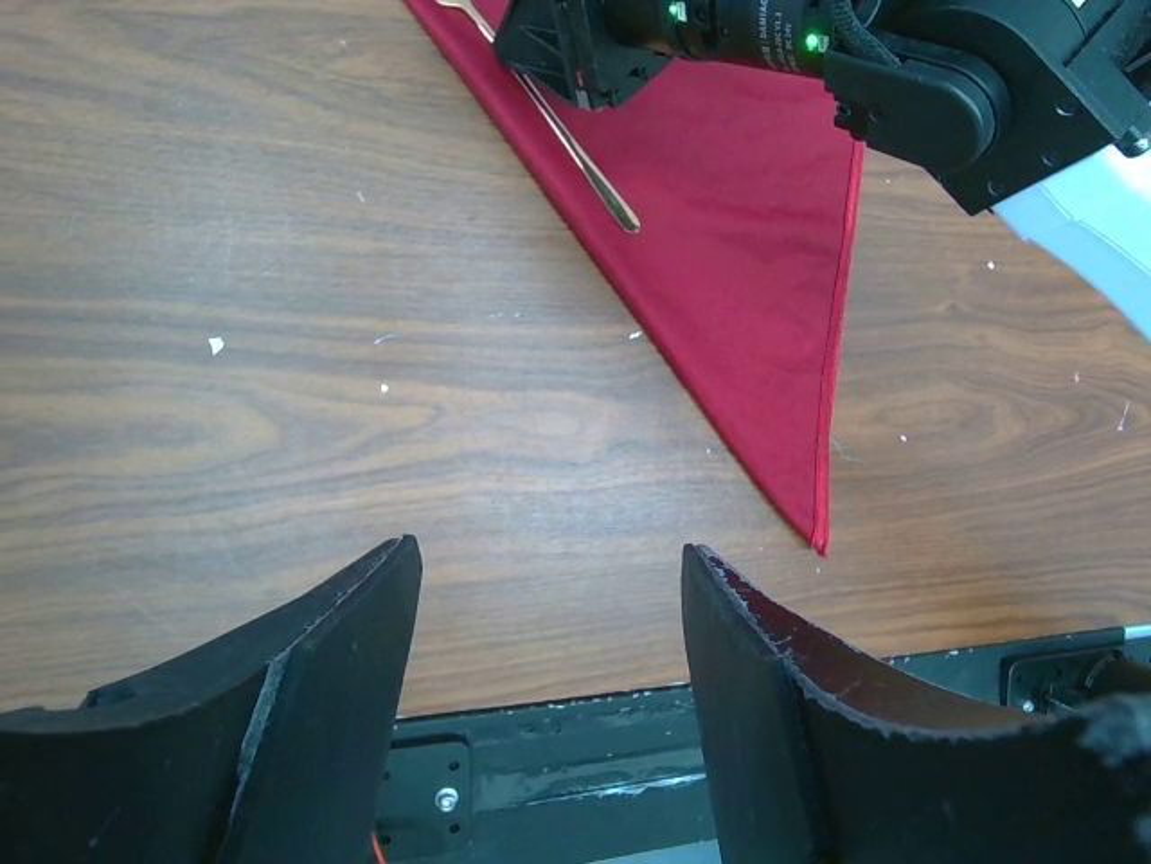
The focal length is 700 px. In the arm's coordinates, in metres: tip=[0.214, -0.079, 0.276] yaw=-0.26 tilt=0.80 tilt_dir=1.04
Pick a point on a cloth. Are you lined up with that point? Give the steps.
Cloth: pixel (732, 166)
Spot straight below the gripper: (443, 442)
Gap right in the image ≈ 0.178 m
Gap up in the image ≈ 0.170 m
Image right, in the arm's axes = (cos(yaw), sin(yaw)) = (cos(-0.26), sin(-0.26)) = (0.966, -0.257)
Image up, in the arm's axes = (-sin(yaw), cos(yaw)) = (0.257, 0.966)
Move = gap right × image right + gap up × image up = 0.178 × (0.966, -0.257) + 0.170 × (0.257, 0.966) = (0.216, 0.118) m
New position = tip + move = (0.214, -0.079) + (0.216, 0.118) = (0.430, 0.039) m
Distance to move = √(0.216² + 0.118²) = 0.246 m
Lined up (within 0.02 m)? 0.246 ≥ 0.02, so no
